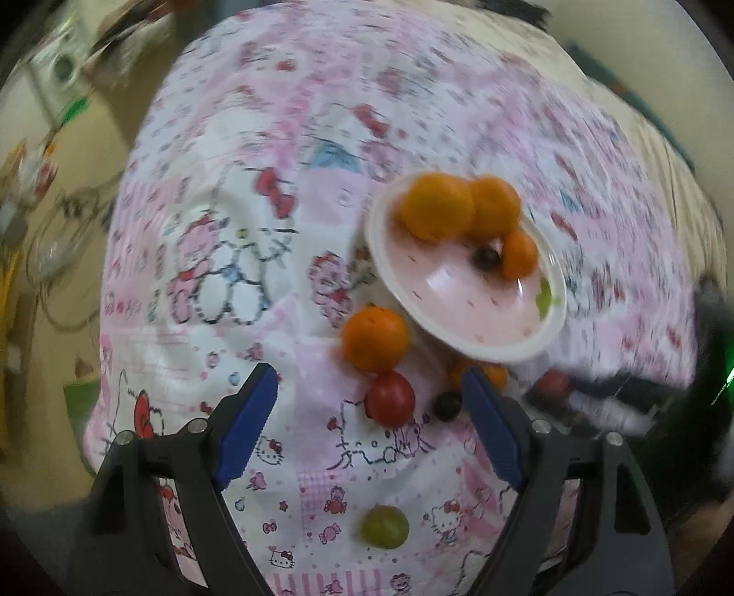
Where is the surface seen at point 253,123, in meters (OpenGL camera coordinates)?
(-0.114, 0.170, -0.228)

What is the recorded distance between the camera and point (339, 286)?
200 millimetres

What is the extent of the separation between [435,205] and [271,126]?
7.07 inches

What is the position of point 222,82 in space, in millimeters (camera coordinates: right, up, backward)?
(-180, 261, -241)

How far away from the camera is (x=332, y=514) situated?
0.139 meters

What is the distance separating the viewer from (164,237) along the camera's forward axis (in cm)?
18.5

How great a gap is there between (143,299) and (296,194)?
155 mm

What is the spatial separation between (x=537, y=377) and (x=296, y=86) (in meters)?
0.418

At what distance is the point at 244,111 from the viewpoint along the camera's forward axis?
0.231 metres

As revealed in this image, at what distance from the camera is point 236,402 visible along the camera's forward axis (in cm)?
8.1

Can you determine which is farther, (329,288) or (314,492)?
(329,288)

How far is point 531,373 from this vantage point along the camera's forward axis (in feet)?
0.687

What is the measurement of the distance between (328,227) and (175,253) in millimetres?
122

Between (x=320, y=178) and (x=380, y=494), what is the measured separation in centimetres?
25.0

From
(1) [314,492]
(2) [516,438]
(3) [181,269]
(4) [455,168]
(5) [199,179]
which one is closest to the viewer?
(2) [516,438]

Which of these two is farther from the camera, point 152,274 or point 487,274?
point 487,274

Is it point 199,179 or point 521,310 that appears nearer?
point 199,179

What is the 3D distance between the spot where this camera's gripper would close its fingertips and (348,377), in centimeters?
5.6

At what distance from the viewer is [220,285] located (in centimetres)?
17.0

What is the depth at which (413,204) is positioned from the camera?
209 millimetres

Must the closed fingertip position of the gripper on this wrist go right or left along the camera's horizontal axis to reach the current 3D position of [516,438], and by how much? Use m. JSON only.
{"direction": "right", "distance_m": 0.043}

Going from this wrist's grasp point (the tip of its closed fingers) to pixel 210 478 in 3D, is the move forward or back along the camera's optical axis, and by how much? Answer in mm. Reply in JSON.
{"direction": "back", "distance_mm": 80}

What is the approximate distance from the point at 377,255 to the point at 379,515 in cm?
17.5

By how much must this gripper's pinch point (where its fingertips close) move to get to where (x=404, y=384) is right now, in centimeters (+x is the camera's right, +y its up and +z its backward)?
(2.4, -2.4, -4.5)

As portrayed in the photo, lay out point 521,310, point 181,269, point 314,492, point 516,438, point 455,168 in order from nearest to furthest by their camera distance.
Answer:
point 516,438 → point 314,492 → point 181,269 → point 521,310 → point 455,168

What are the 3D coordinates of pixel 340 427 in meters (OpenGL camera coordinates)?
(-0.018, -0.085, -0.167)

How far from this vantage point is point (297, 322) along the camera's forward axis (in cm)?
18.4
